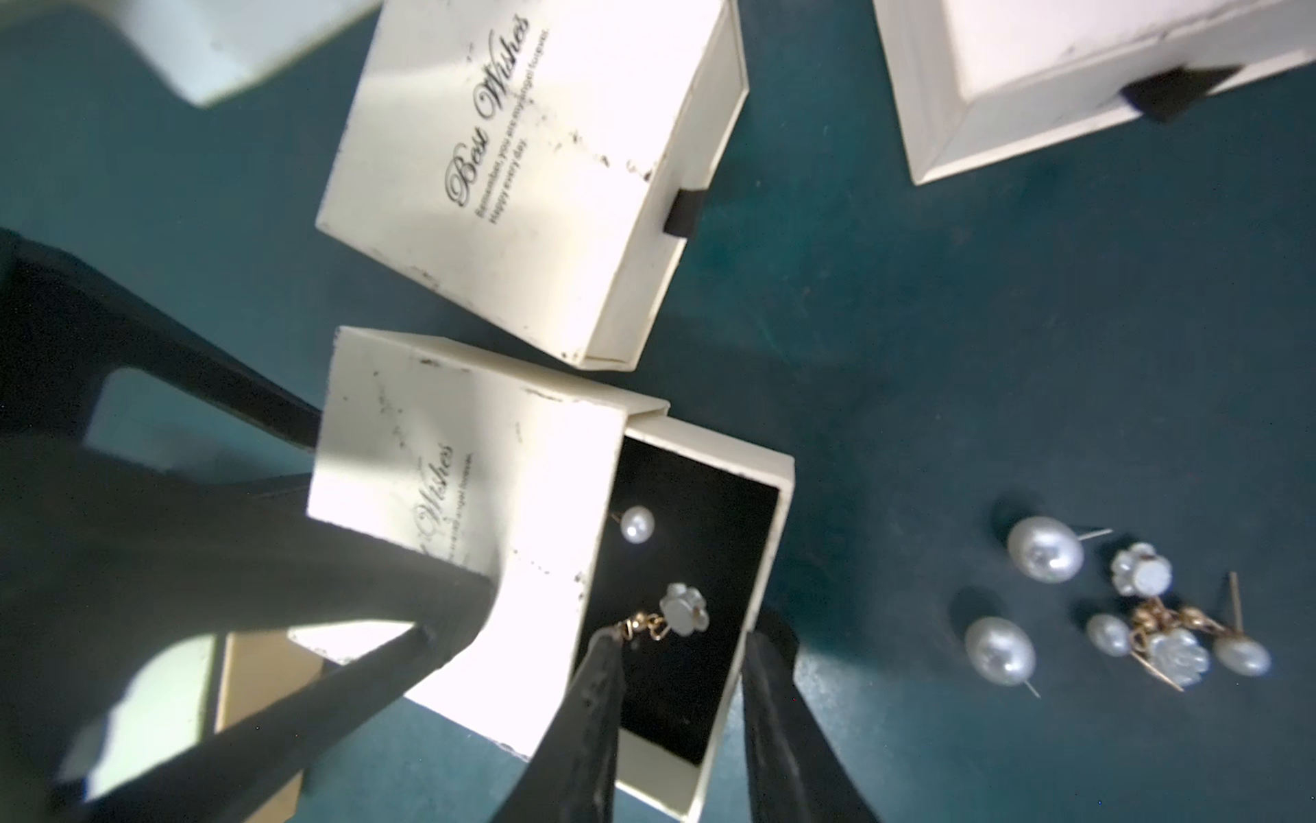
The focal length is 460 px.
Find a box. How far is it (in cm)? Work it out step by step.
Pixel: (537, 118)
Opposite edges: (365, 66), (700, 202)
Size in pixels = √((700 − 365)² + (202 − 66)²) = 362 px
Real size ≈ 8.6 cm
Distance from the camera = focal length × real size ÷ size in pixels = 460 × 8.6 ÷ 362 = 10.9 cm
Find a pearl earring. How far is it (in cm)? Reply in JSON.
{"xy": [1044, 544], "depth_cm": 10.5}
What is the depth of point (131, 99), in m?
0.181
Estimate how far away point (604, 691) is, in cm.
8.1
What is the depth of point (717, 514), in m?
0.125
